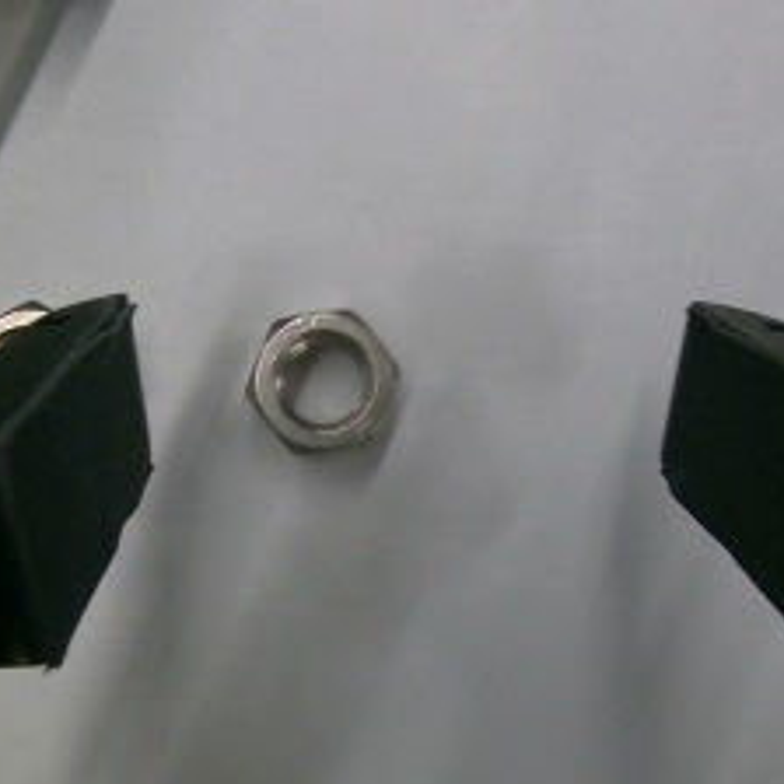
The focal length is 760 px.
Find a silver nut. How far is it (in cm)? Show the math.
Location: (306, 334)
Edges: (246, 391), (398, 370)
Size in the image = √((398 - 246)² + (391 - 370)²) = 153 px
True size ≈ 2.3 cm
Depth = focal length × true size / size in the image = 760 × 2.3 / 153 = 11.4 cm
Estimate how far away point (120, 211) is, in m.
0.123
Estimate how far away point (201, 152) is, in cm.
12.4
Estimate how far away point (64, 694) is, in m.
0.122
